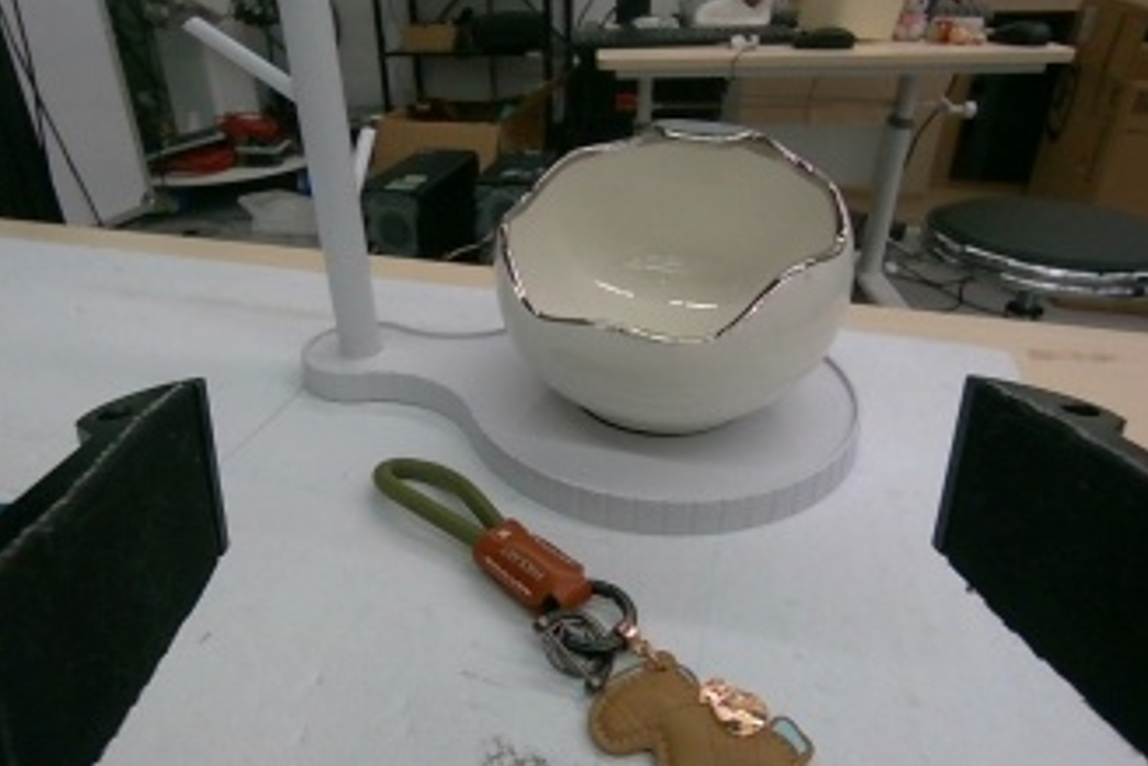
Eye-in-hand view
If the keychain were pushed to the eggshell bowl near column 673, row 243, would it move closer to the viewer or farther from the viewer? -> Farther
Given a maximum jaw aperture of 6 cm, is the eggshell bowl near column 673, row 243 narrow enough to be grasped between the jaws? True or false? -> False
The keychain remains still. In the picture, must the eggshell bowl near column 673, row 243 travel down or up to get to it? -> Down
